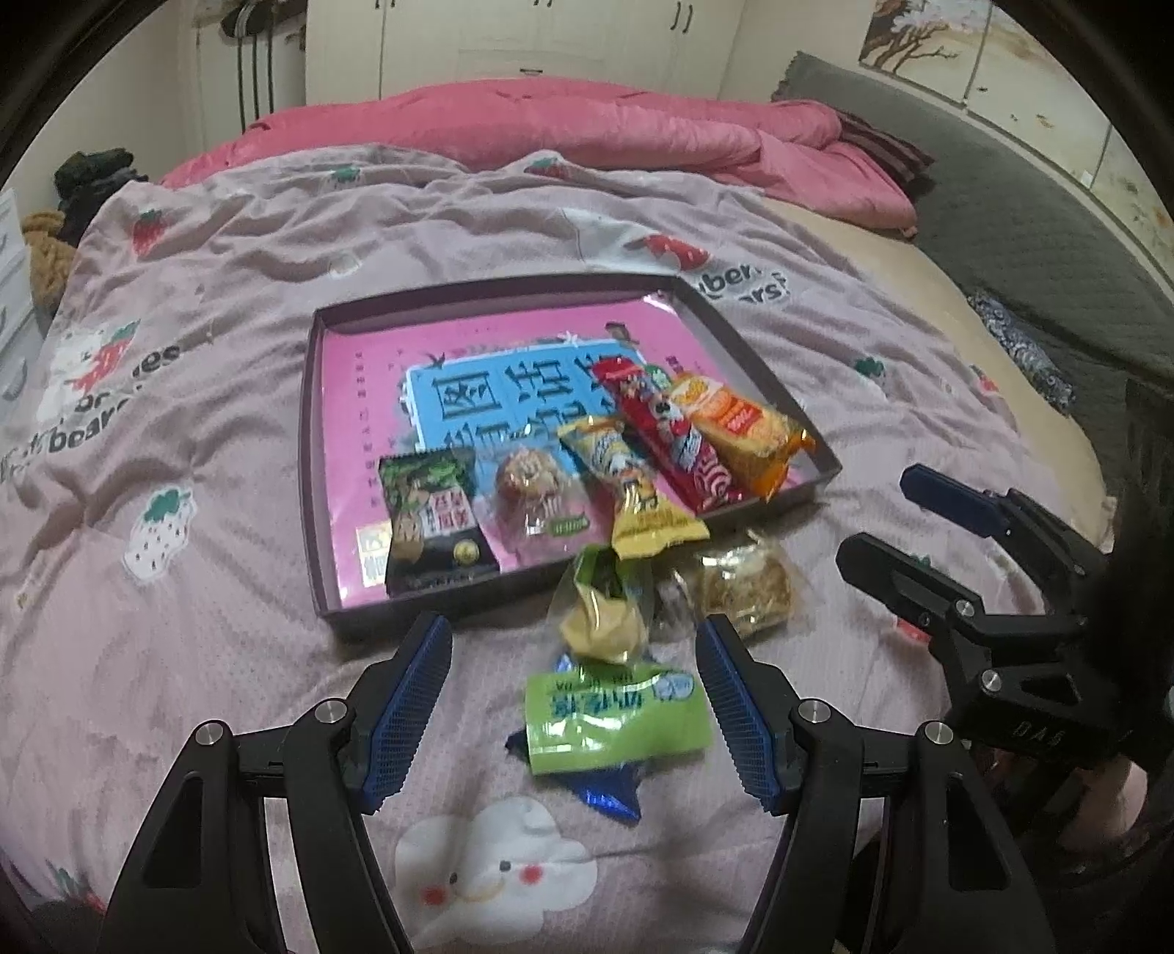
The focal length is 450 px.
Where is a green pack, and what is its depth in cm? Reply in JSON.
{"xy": [596, 713], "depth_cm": 16.5}
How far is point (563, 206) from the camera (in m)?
0.425
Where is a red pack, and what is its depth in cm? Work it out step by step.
Pixel: (687, 459)
Endpoints: (648, 446), (687, 419)
Size in the image = √((687 − 648)² + (446 − 419)²) = 47 px
Actual size ≈ 2.7 cm
Depth = focal length × actual size ÷ size in the image = 450 × 2.7 ÷ 47 = 25.9 cm
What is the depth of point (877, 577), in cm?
12.2
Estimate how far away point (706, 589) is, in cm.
21.2
